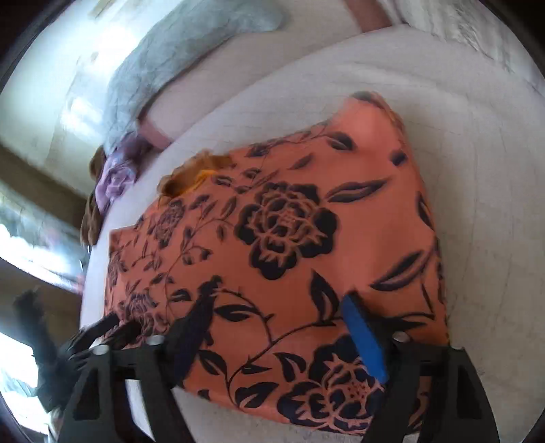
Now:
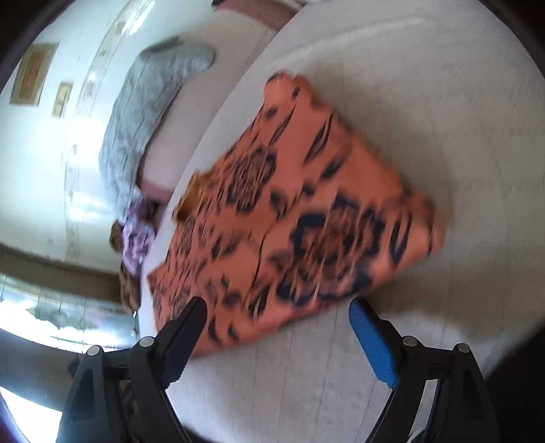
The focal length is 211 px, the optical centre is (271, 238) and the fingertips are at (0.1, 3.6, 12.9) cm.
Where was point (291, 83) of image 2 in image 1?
[391, 131]
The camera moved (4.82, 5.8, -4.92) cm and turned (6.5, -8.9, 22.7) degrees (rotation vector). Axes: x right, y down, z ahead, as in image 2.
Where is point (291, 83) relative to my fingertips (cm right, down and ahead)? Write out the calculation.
In image 1: (391, 131)
Lens distortion: too large to triangulate
Depth: about 16.7 cm
Right of the camera: about 1.9 cm
Down from the camera: about -15.2 cm
From the fingertips = (right, down, depth) - fingertips = (1.9, -15.2, 16.7) - (0.1, 3.6, 12.9) = (1.8, -18.8, 3.8) cm
Would the fingertips close on that exact spot? no
